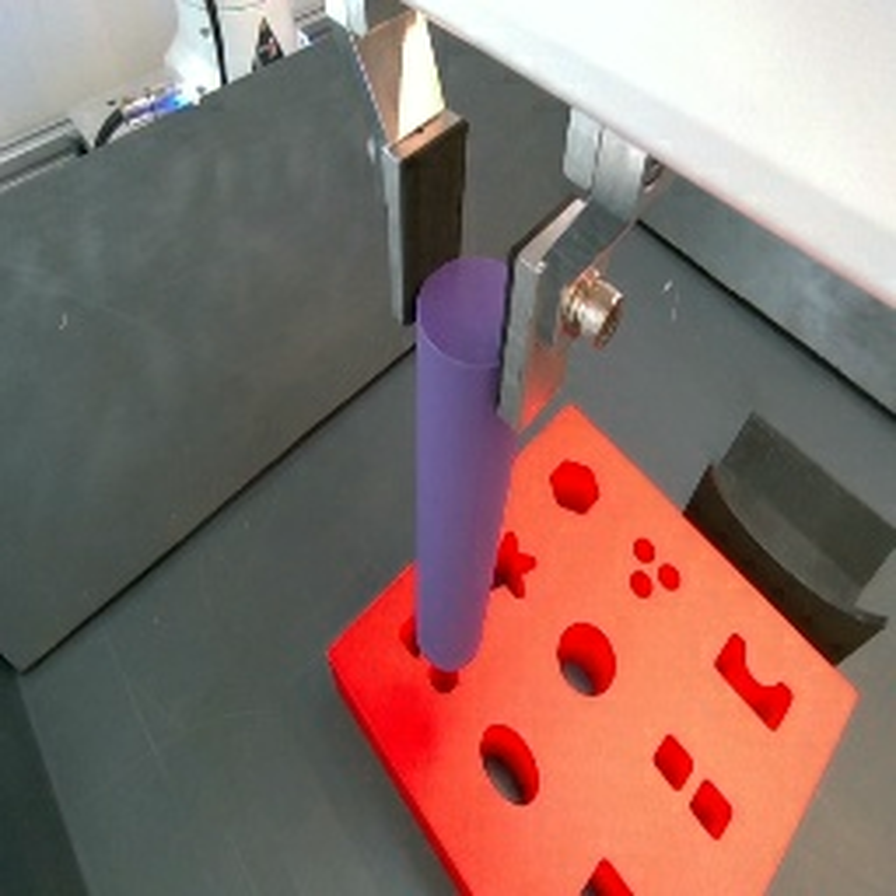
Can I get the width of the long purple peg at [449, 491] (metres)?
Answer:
0.031 m
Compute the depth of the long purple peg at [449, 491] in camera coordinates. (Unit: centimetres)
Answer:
18.0 cm
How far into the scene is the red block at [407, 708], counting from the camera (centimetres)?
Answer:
31.4 cm
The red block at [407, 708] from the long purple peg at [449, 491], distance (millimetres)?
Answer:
169 mm
